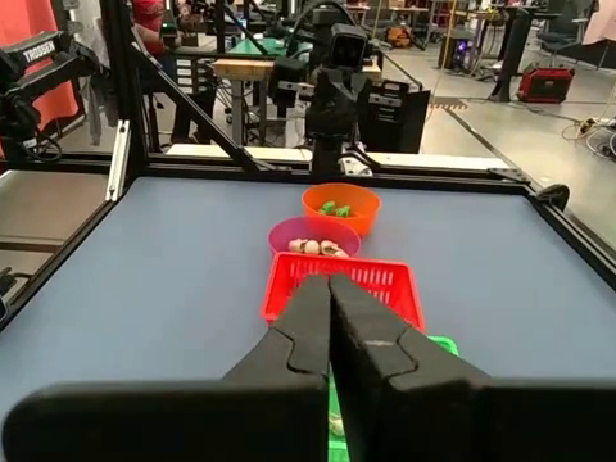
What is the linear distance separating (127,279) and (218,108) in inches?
75.72

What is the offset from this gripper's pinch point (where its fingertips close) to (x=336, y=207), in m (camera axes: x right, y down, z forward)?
(0.041, -0.057, 0.566)

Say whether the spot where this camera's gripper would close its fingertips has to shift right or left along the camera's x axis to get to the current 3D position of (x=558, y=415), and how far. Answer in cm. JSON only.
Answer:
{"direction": "right", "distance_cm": 1.6}

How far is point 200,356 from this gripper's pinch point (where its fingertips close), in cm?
33.7

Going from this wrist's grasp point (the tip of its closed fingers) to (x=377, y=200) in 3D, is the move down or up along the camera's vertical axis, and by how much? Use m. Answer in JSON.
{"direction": "up", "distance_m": 0.065}

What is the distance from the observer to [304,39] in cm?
61.0

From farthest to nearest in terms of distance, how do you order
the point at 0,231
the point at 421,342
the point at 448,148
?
the point at 448,148
the point at 0,231
the point at 421,342

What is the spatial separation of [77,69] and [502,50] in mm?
4763

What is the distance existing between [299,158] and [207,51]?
1.475 m

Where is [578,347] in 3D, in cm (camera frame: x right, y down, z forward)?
(28.7, 12.4, 45.3)

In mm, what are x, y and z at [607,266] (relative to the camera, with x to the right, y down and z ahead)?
(395, 47, 566)

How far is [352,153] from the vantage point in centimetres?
78.3

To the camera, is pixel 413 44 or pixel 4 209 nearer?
pixel 4 209

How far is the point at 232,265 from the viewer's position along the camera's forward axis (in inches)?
21.53

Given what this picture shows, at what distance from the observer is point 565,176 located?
309.1 centimetres

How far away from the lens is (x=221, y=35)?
198.6 centimetres

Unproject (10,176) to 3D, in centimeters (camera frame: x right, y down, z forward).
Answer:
(-198.5, -36.4, 265.1)

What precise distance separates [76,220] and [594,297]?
236.9cm

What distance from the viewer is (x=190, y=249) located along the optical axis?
572mm

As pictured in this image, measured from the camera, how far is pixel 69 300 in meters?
0.467

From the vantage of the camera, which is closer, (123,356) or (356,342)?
(356,342)

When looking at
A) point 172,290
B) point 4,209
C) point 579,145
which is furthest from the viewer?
point 579,145

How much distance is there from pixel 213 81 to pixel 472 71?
385.7cm

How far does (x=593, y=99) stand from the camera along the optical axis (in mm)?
4712

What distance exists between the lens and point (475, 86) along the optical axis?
16.145 ft

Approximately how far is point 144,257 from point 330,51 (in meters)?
0.372
